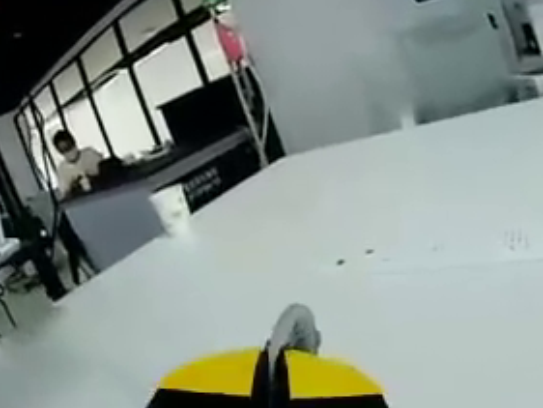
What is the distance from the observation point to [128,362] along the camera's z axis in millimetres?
369

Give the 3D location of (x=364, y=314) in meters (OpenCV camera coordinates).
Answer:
(0.076, 0.091, 0.321)

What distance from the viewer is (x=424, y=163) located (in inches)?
25.01

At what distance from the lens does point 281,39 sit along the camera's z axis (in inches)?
101.39

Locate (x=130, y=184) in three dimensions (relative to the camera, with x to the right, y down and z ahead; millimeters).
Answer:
(-818, -103, 2275)

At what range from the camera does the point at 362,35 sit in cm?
232.2

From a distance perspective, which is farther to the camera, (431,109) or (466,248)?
(431,109)

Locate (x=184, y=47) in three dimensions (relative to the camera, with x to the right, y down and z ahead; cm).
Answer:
(-88.6, -158.2, 386.7)

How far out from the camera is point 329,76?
2.544m

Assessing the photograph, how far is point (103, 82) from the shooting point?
470.2cm

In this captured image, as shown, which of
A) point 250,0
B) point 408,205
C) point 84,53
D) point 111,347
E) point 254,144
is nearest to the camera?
point 111,347

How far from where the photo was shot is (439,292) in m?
0.304

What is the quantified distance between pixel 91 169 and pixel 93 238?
52.4 centimetres

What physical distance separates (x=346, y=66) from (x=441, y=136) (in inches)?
74.50

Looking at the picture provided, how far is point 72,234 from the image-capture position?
2.906 meters

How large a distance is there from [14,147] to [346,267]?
20.381ft

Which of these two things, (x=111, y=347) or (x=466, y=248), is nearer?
(x=466, y=248)

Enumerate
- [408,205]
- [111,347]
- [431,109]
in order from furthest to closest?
[431,109], [408,205], [111,347]

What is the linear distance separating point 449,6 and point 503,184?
2213mm

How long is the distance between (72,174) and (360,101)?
2155 mm

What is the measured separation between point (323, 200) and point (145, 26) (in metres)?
4.135

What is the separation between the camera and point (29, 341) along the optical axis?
1.606ft

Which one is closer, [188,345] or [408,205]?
[188,345]
